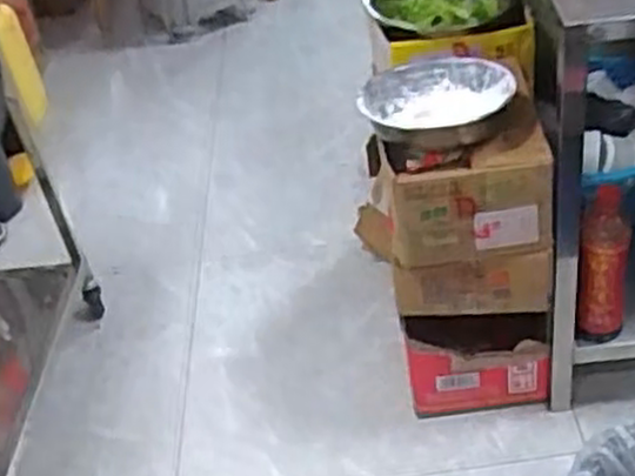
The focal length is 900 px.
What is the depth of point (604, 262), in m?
1.61
